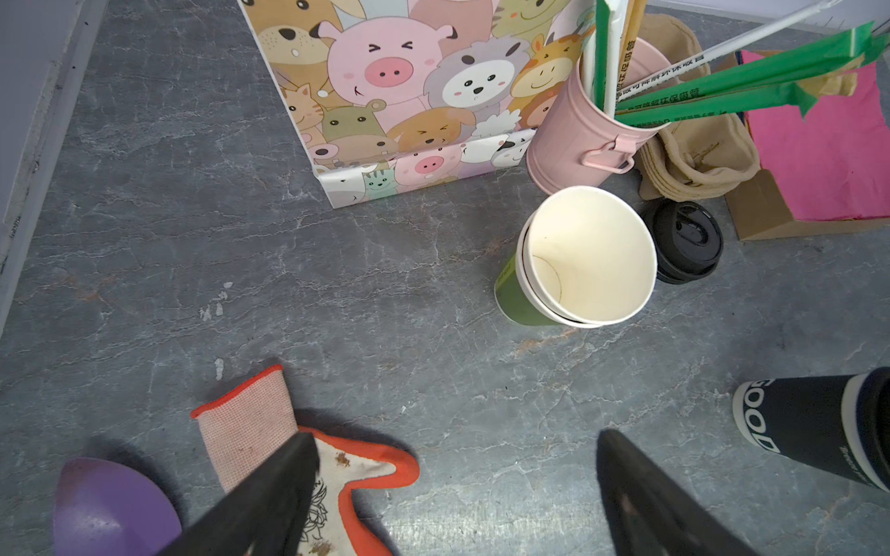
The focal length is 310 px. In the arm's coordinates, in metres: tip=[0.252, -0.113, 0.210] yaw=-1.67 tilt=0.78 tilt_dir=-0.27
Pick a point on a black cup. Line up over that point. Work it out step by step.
Black cup: pixel (808, 408)
Going straight down, the gripper lands at: (412, 401)
Offset right in the picture ≈ 0.323 m
Offset up in the picture ≈ -0.005 m
Picture right, in the arm's axes = (cos(yaw), sin(yaw)) = (cos(-1.67), sin(-1.67)) = (-0.099, -0.995)
Picture up, in the arm's axes = (-sin(yaw), cos(yaw)) = (0.995, -0.099)
Move = offset right × picture right + offset up × picture up = 0.323 × (-0.099, -0.995) + (-0.005) × (0.995, -0.099) = (-0.037, -0.321) m
Goal = tip + move = (0.252, -0.113) + (-0.037, -0.321) = (0.215, -0.434) m
Distance to move = √((-0.037)² + (-0.321)²) = 0.323 m
Lined up already (within 0.02 m)? 0.323 ≥ 0.02, so no
